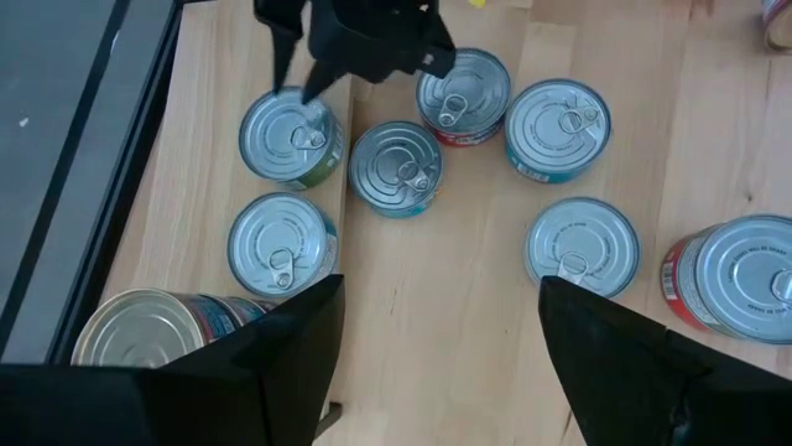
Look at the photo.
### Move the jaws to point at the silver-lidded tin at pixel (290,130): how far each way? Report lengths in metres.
Left by 0.10 meters, then up by 0.02 meters.

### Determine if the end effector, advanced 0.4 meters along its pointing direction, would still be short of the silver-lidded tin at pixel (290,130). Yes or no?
No.

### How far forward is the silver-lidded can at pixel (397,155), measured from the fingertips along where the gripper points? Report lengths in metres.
Approximately 0.27 meters.

